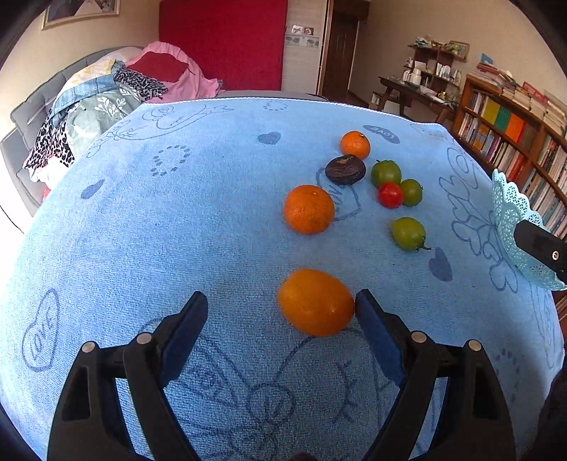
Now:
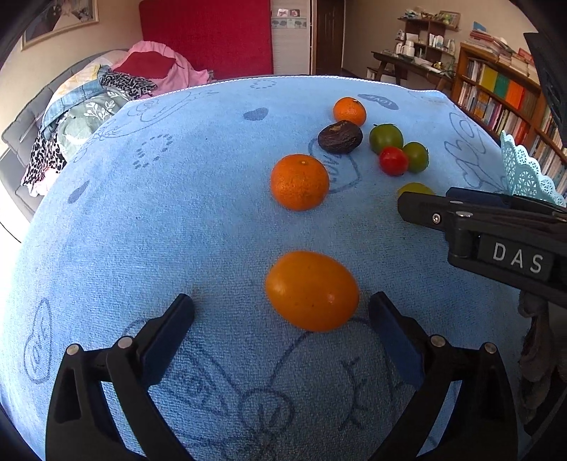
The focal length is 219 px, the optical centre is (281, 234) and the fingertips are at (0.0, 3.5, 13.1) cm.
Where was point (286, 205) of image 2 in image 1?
[295, 228]
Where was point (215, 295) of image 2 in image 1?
[231, 300]
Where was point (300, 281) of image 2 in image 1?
[308, 294]
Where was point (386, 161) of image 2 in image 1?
[384, 195]
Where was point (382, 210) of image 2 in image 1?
[377, 239]
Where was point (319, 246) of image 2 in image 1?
[322, 266]
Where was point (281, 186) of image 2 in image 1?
[294, 213]
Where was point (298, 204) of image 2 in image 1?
[306, 229]
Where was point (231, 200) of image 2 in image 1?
[246, 219]
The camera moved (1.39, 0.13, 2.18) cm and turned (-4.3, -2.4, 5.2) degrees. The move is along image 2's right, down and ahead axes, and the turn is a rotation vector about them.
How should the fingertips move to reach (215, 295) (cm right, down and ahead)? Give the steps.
Same point in image 1: (231, 300)
Lens distortion: small
With the camera's turn undone = (231, 300) rotated by (4.3, 2.4, -5.2) degrees = (247, 286)
Disparity in x = 247 − 215 = 32 px
Pixels from centre = 247 − 281 = -34 px
Depth = (focal length × move right − pixels from centre × move ahead) ÷ disparity = (219 × 1.39 − (-34) × 2.18) ÷ 32 = (304.41 − (-74.12)) ÷ 32 = 378.53 ÷ 32 = 11.8 cm
Right of the camera ≈ -3.8 cm
Down from the camera ≈ 3.5 cm
From the fingertips = (right, down, depth) − fingertips = (-3.8, 3.5, 11.8) − (0.0, 3.5, 13.1) = (-3.8, 0.0, -1.3) cm
Is that point where the fingertips would close? maybe
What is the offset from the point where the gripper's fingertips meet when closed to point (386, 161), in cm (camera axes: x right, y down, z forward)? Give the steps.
Same point in image 1: (384, 195)
Lens distortion: too large to triangulate
Depth by eye ≈ 16.6 cm
Right of the camera ≈ 9.1 cm
Down from the camera ≈ -6.3 cm
From the fingertips = (right, down, depth) − fingertips = (9.1, -6.3, 16.6) − (0.0, 3.5, 13.1) = (9.1, -9.8, 3.5) cm
Is that point where the fingertips would close? no
